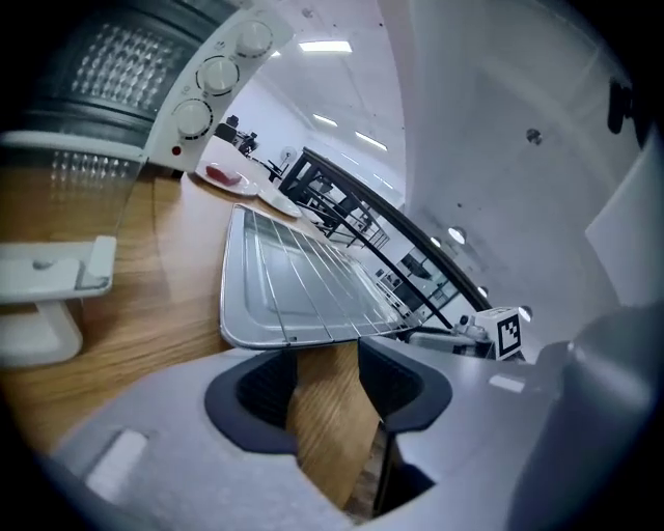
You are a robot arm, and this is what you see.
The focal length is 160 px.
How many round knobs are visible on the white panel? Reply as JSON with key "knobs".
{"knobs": 3}

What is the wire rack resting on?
A metal tray.

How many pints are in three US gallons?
There are 24 US pints in three US gallons.

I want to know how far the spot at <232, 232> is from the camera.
~15.4 cm

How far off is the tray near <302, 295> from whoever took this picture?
~19.1 cm

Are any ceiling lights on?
Yes, several are lit.

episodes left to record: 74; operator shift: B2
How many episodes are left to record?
There are 74 episodes left to record.

